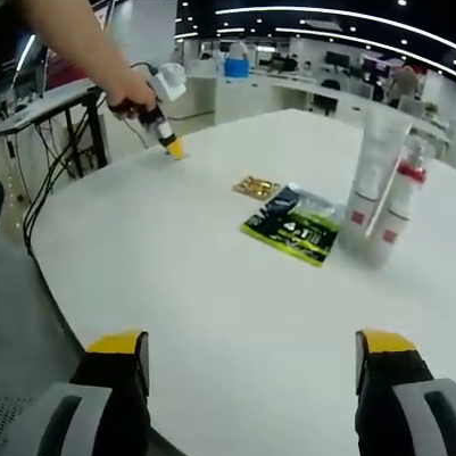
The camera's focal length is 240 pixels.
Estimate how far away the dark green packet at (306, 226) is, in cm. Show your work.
Real span ≈ 12.2 cm
Edge pixels: (262, 207), (336, 239)
Span in the image = √((336 - 262)² + (239 - 207)²) = 81 px
Depth = focal length × real span / span in the image = 240 × 12.2 / 81 = 36.1 cm
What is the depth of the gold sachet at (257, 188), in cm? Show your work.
Real span ≈ 6.7 cm
Edge pixels: (238, 182), (273, 193)
Span in the image = √((273 - 238)² + (193 - 182)²) = 37 px
Depth = focal length × real span / span in the image = 240 × 6.7 / 37 = 43.5 cm
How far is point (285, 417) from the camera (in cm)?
15.0
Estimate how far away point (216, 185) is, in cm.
41.9
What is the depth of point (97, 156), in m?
0.671
